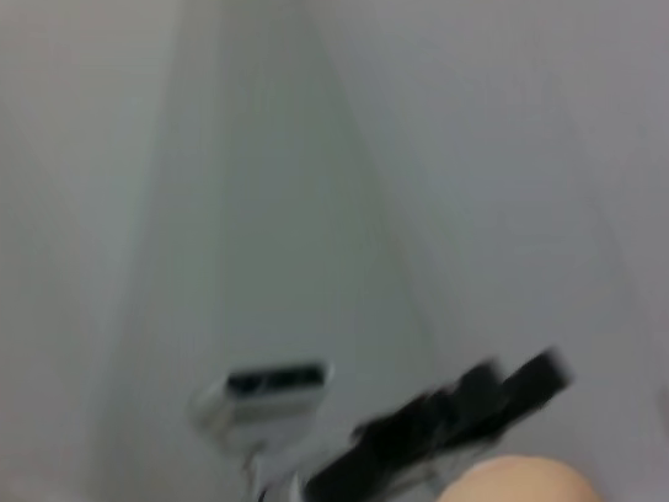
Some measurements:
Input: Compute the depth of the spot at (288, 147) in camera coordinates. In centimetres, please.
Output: About 58.9 cm
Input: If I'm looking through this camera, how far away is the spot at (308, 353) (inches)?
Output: About 23.7 in
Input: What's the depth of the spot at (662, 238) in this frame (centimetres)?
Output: About 54.3 cm
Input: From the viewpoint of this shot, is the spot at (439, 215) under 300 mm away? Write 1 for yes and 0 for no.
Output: 0
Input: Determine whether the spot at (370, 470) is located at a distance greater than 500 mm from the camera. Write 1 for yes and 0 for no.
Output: 0
